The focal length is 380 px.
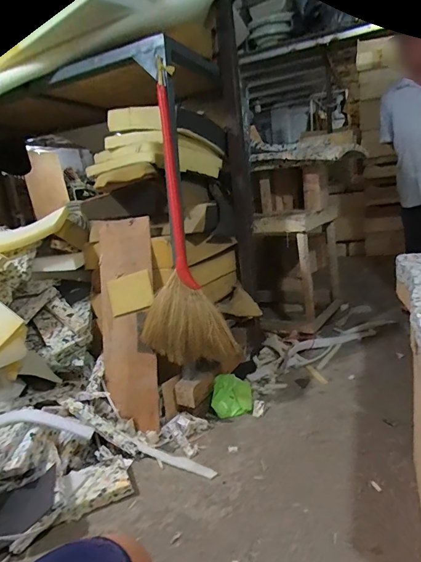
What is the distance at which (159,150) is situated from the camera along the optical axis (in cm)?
131.7

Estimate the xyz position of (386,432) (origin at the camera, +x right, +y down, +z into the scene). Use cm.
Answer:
(59.1, 50.8, 126.9)

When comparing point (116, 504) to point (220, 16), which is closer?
point (116, 504)

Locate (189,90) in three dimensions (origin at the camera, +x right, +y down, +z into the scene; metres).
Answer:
(-0.077, -0.705, 1.401)

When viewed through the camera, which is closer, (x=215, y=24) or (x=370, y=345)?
(x=215, y=24)

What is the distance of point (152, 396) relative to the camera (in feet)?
4.606

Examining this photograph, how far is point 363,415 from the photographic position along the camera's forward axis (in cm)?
137.9

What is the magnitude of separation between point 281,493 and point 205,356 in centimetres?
50.8

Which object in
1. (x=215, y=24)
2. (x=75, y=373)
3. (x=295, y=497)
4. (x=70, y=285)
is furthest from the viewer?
(x=70, y=285)

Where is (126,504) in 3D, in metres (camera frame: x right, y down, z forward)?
(-0.249, 0.662, 1.117)

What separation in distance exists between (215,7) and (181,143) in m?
0.474

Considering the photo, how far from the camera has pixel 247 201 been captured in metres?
1.665

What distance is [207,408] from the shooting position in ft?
4.763

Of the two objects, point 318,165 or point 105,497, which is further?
point 318,165

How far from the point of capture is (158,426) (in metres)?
1.396

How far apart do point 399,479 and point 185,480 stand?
0.631 meters

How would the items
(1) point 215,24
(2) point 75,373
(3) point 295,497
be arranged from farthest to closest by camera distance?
(2) point 75,373 > (1) point 215,24 > (3) point 295,497

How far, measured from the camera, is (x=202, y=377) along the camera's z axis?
56.21 inches

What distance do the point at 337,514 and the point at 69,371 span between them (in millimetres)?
1047

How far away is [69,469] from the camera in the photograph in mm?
1233

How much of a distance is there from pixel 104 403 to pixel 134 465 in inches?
11.20

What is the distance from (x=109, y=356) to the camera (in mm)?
1484

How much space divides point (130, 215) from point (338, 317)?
1.361 m
